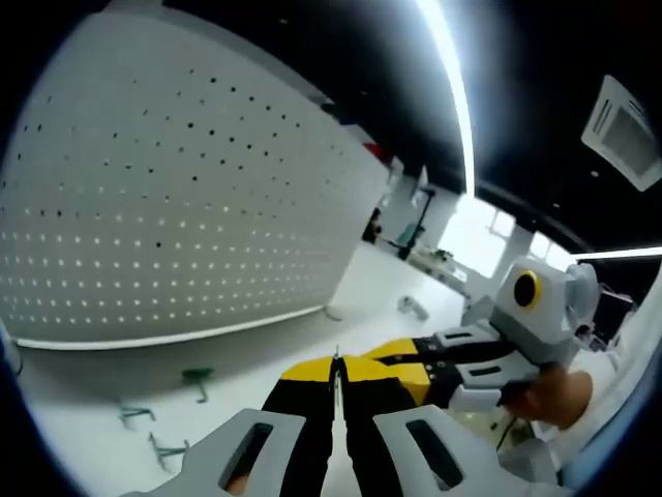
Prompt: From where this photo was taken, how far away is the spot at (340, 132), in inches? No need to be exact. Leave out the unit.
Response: 12

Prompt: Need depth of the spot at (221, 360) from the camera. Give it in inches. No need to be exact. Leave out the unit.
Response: 10

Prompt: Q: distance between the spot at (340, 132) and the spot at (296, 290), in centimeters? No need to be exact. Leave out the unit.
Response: 30

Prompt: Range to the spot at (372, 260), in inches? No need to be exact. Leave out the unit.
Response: 54

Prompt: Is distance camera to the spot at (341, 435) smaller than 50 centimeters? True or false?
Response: True.

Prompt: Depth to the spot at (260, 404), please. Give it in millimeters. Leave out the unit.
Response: 224

